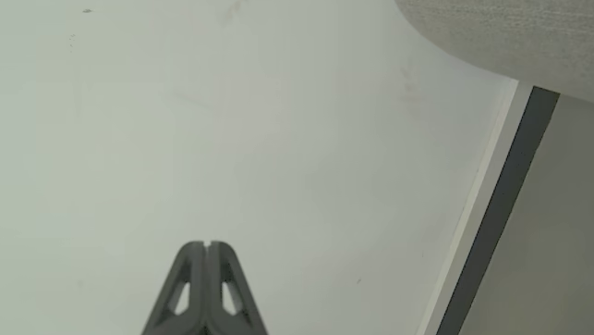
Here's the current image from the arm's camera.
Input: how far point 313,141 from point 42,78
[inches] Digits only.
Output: 13.4
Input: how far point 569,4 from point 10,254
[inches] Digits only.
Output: 24.9
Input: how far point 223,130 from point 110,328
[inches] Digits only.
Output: 13.8
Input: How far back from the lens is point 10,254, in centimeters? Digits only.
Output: 55.2
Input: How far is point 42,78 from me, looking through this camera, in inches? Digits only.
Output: 19.5
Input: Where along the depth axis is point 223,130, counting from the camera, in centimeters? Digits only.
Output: 57.0
